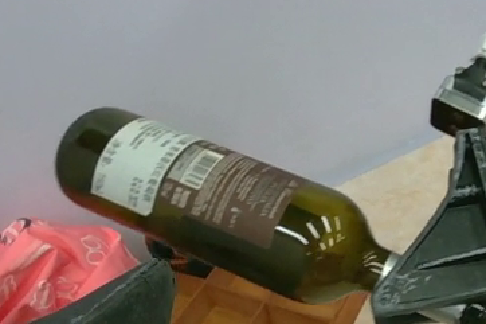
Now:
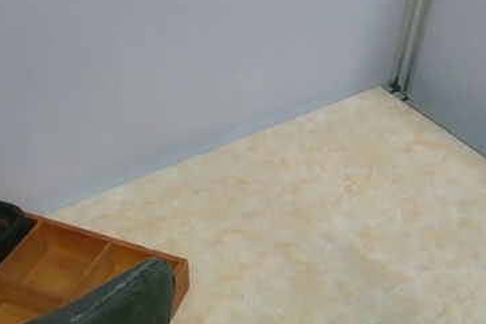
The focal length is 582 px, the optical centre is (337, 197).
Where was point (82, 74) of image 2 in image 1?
[268, 104]
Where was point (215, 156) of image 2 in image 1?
[388, 169]
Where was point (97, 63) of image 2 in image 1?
[280, 94]
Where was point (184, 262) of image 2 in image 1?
hidden
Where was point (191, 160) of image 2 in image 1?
[366, 174]
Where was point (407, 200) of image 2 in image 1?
out of view
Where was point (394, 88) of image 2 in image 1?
out of view
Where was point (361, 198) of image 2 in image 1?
out of view
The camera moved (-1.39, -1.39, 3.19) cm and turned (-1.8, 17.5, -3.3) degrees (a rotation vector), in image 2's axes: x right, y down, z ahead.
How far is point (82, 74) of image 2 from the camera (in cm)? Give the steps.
Match in image 1: (268, 104)
Lens distortion: small
With the camera's turn undone = (268, 104) rotated by (1.8, -17.5, 3.3) degrees = (81, 66)
Shift in y = 66 − 74 = -8 px, too small to triangulate
Depth ≈ 66.1 cm
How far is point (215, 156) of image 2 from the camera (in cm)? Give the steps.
Match in image 1: (388, 169)
Lens distortion: small
With the camera's turn undone = (388, 169) rotated by (1.8, -17.5, 3.3) degrees = (210, 148)
Shift in y = 148 − 156 = -8 px, too small to triangulate
Depth ≈ 83.8 cm
